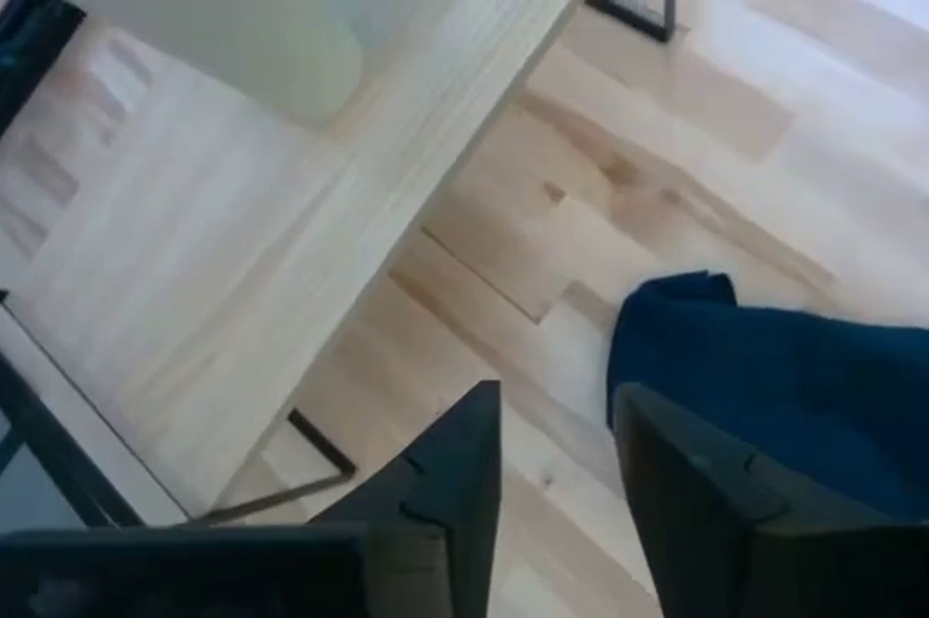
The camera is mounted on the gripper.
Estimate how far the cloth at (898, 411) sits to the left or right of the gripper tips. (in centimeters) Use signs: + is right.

20.6

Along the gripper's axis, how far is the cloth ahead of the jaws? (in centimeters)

18.3

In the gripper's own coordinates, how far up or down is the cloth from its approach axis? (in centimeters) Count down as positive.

11.0

